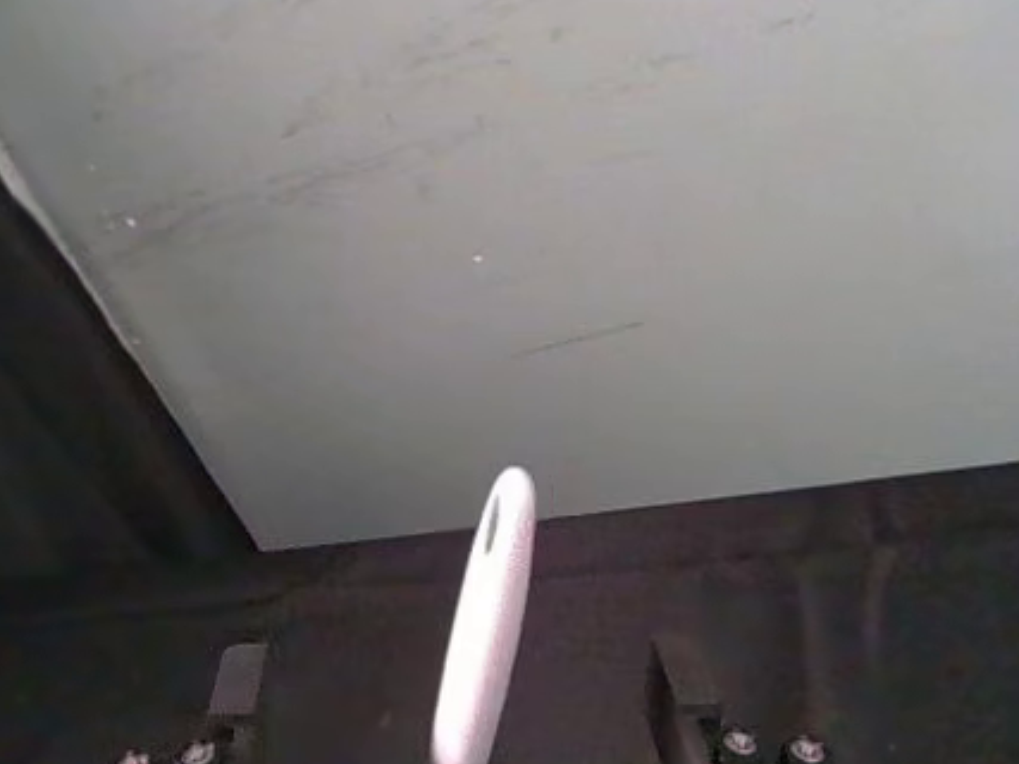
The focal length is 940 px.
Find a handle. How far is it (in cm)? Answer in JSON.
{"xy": [495, 595], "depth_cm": 16.2}
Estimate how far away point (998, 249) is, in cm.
60.9
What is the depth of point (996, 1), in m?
0.54
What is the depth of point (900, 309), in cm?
65.3
